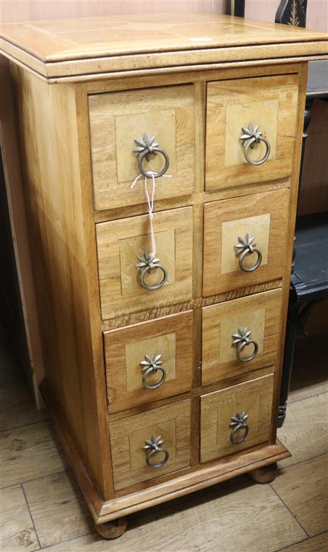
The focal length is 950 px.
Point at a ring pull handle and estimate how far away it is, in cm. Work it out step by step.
Pixel: (148, 151)
Edges: (142, 135), (160, 176)
Size in the image = sqrt((160 - 142)^2 + (176 - 135)^2) = 45 px
Real size ≈ 7.4 cm
Distance = focal length * real size / size in the image = 950 * 7.4 / 45 = 156.2 cm
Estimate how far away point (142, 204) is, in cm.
161.4
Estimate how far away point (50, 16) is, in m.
1.91
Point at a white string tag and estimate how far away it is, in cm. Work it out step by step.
Pixel: (150, 204)
Edges: (148, 171), (153, 258)
Size in the image = sqrt((153 - 148)^2 + (258 - 171)^2) = 87 px
Real size ≈ 14.7 cm
Distance = focal length * real size / size in the image = 950 * 14.7 / 87 = 160.5 cm
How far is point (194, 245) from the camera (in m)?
1.70
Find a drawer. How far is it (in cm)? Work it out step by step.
Pixel: (133, 125)
Edges: (101, 209), (176, 86)
Size in the image = sqrt((176 - 101)^2 + (209 - 86)^2) = 144 px
Real size ≈ 23.6 cm
Distance = focal length * real size / size in the image = 950 * 23.6 / 144 = 155.7 cm
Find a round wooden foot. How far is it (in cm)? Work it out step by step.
Pixel: (112, 528)
Edges: (97, 532), (127, 524)
Size in the image = sqrt((127 - 97)^2 + (532 - 524)^2) = 31 px
Real size ≈ 6.2 cm
Distance = focal length * real size / size in the image = 950 * 6.2 / 31 = 190.0 cm
